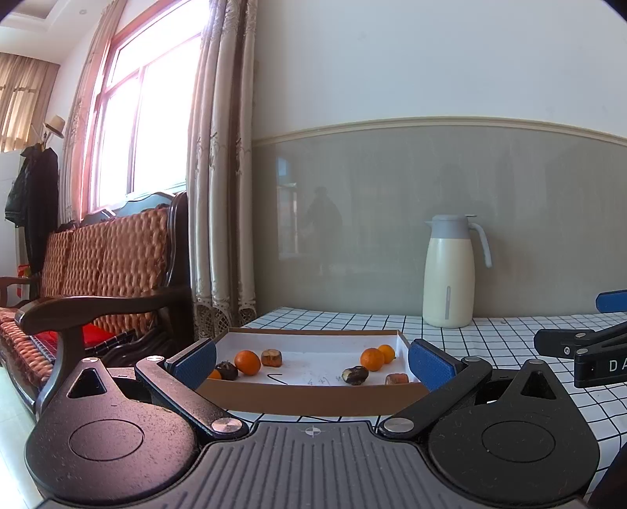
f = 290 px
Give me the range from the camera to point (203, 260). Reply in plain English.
Point (203, 260) sits about 84.8 cm away.
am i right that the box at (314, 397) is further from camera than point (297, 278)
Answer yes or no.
No.
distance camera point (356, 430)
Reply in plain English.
I'd say 6.0 cm.
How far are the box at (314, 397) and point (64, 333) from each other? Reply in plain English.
The distance is about 62.5 cm.
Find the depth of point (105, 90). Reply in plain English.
Point (105, 90) sits about 144.2 cm away.
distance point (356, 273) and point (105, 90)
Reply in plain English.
It's about 220.9 cm.
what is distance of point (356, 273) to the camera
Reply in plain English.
About 84.5 cm.
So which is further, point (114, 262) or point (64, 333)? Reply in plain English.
I'd go with point (114, 262).
